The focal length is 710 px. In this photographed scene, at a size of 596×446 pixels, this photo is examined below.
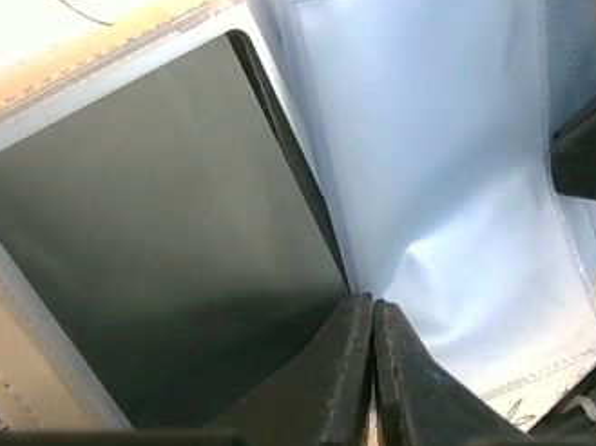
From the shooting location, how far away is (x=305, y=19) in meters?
0.132

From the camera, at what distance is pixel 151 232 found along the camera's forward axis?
0.130 metres

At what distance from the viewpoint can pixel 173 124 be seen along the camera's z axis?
0.128m

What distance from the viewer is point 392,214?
14.8 centimetres

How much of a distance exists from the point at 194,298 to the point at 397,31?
65mm

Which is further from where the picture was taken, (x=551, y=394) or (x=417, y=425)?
(x=551, y=394)

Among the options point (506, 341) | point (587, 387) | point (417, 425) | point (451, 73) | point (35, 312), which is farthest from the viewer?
point (587, 387)

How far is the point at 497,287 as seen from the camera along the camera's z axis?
162 mm

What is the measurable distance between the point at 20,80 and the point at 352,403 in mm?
76

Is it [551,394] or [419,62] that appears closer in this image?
[419,62]

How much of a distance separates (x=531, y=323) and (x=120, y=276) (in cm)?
9.9

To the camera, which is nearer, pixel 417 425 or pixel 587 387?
pixel 417 425

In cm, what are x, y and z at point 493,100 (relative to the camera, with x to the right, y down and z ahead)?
(4.3, -2.7, 15.1)

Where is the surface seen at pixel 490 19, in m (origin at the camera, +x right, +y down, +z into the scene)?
(0.041, -0.043, 0.147)

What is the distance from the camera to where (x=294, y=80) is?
0.446 feet

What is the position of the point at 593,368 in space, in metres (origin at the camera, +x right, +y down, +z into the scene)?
(0.086, 0.043, 0.198)

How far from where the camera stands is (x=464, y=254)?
0.515 feet

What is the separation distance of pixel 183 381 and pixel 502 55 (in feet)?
0.309

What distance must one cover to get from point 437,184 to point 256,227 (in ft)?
0.134

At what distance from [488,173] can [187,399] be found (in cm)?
7.9

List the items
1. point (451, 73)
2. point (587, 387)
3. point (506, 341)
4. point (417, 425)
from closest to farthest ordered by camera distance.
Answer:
1. point (417, 425)
2. point (451, 73)
3. point (506, 341)
4. point (587, 387)

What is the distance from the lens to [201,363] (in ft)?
0.452

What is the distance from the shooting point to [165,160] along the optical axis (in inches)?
5.06
